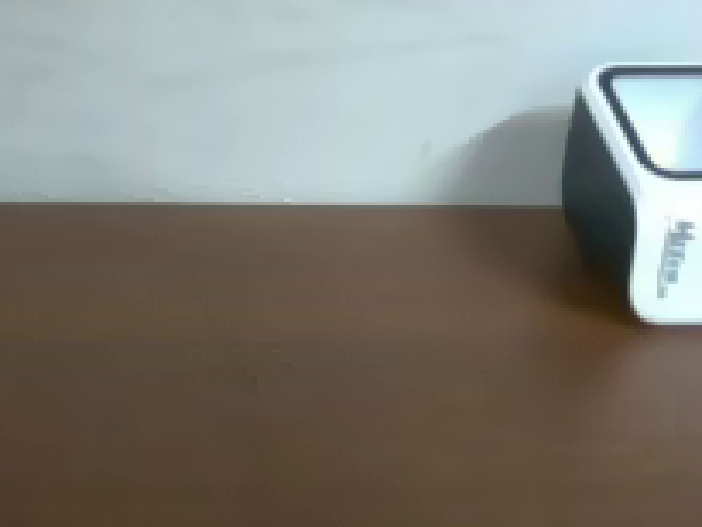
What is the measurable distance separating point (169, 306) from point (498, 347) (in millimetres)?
150

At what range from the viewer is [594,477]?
1.397 ft

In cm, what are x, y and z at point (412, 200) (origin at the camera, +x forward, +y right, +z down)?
(64.3, 3.2, -3.5)

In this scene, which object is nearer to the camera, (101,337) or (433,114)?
(101,337)

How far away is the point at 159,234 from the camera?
583mm

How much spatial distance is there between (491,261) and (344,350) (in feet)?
0.406

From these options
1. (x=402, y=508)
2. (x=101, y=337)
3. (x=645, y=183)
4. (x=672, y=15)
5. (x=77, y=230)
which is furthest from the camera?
(x=672, y=15)

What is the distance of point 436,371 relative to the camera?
1.591ft

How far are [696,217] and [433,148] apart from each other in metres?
0.163

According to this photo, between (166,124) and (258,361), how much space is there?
183mm

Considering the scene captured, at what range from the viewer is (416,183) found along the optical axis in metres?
0.640

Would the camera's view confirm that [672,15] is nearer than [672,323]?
No

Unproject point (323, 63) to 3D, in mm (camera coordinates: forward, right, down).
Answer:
(604, -17, -105)

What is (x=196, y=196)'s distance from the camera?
0.625 meters

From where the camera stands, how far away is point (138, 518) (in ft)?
1.227

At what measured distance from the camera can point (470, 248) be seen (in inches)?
23.62

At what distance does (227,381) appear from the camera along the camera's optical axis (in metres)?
0.461

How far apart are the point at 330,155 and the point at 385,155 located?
0.030m

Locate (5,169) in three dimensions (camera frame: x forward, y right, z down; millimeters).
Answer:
(602, -192, -52)

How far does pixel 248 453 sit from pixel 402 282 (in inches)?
6.52

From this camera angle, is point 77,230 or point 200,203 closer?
point 77,230

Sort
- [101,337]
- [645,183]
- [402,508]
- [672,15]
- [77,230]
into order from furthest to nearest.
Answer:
[672,15] > [77,230] > [645,183] > [101,337] > [402,508]

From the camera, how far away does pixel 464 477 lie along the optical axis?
1.369 ft
